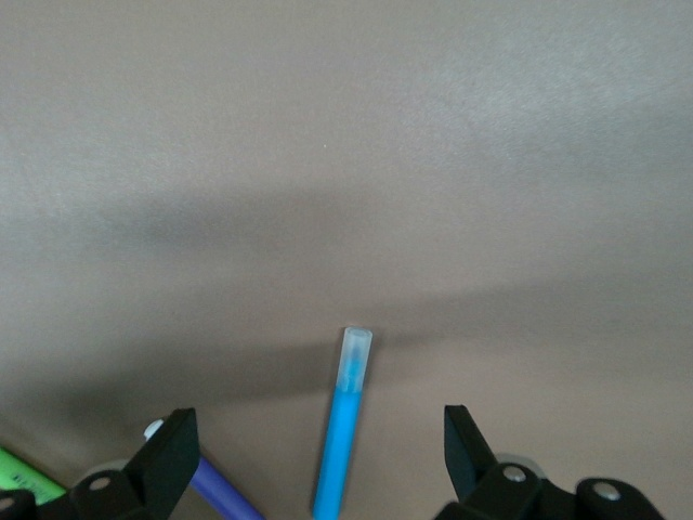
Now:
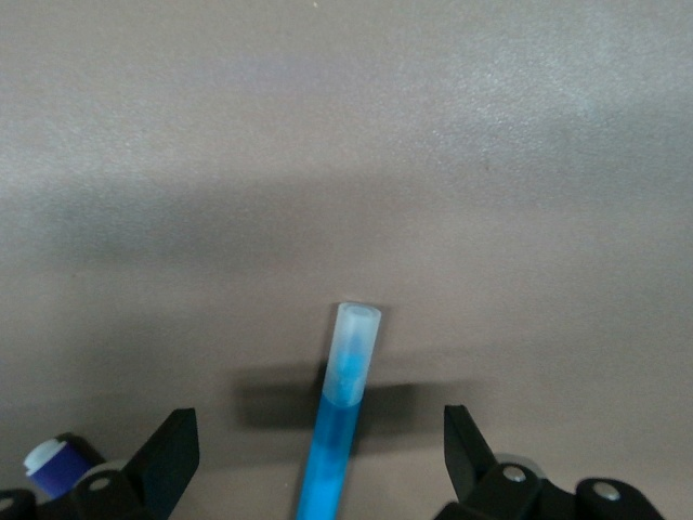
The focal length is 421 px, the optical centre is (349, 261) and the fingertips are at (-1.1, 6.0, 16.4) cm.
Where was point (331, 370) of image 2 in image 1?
[340, 371]
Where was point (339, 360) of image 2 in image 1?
[345, 365]
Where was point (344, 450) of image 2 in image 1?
[351, 423]
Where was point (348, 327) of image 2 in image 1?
[350, 343]
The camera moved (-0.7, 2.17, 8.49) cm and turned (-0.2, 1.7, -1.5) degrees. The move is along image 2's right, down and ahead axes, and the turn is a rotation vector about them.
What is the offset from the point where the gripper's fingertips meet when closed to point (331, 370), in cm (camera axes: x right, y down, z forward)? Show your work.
Same point in image 1: (340, 371)
Lens distortion: small
Corrected for the turn = (340, 371) rotated by (0.2, -1.7, 1.5) degrees = (325, 369)
Shift in x = 325 - 331 = -6 px, too small to triangulate
Estimated depth: about 15.5 cm
Right of the camera = (x - centre x) * depth / focal length = (331 - 349) * 15.5 / 421 = -0.7 cm
Down from the camera = (y - centre y) * depth / focal length = (370 - 261) * 15.5 / 421 = 4.0 cm
From the fingertips = (right, down, depth) - fingertips = (-0.7, 4.0, 15.5) - (-1.1, 6.0, 16.4) = (0.4, -2.0, -0.9) cm
Between the fingers? no
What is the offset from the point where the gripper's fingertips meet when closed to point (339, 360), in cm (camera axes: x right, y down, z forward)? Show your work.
Same point in image 1: (345, 365)
Lens distortion: small
Corrected for the turn = (345, 365) rotated by (0.2, -1.7, 1.5) degrees = (330, 363)
Shift in x = 330 - 339 = -9 px, too small to triangulate
Estimated depth: about 15.3 cm
Right of the camera = (x - centre x) * depth / focal length = (339 - 349) * 15.3 / 421 = -0.4 cm
Down from the camera = (y - centre y) * depth / focal length = (360 - 261) * 15.3 / 421 = 3.6 cm
From the fingertips = (right, down, depth) - fingertips = (-0.4, 3.6, 15.3) - (-1.1, 6.0, 16.4) = (0.7, -2.4, -1.1) cm
Between the fingers? no
